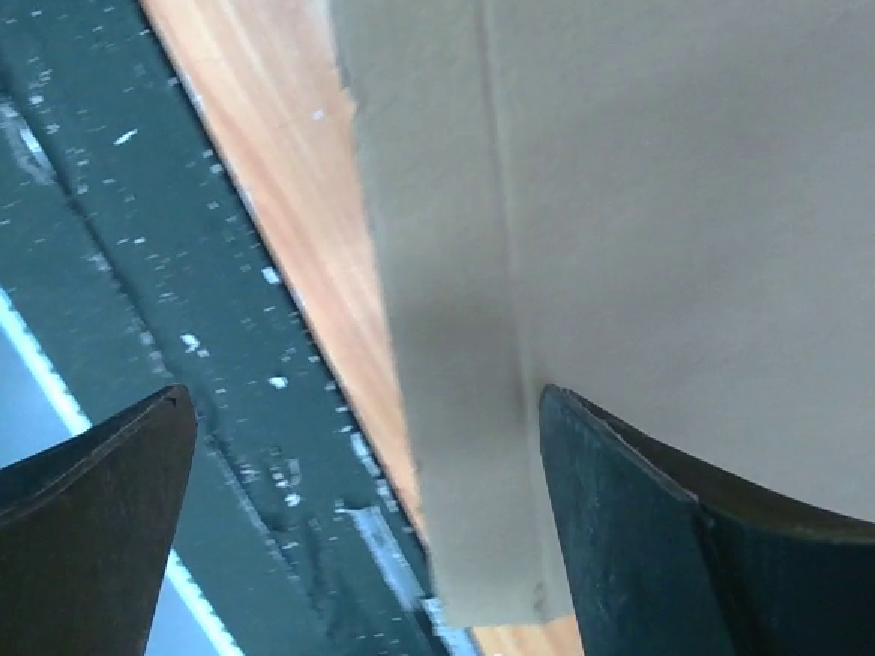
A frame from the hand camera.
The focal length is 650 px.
forward gap from the gripper tips along the gripper's pointing direction to the dark rail at (111,267): 4 inches.
lateral correction for the dark rail at (111,267): Left.
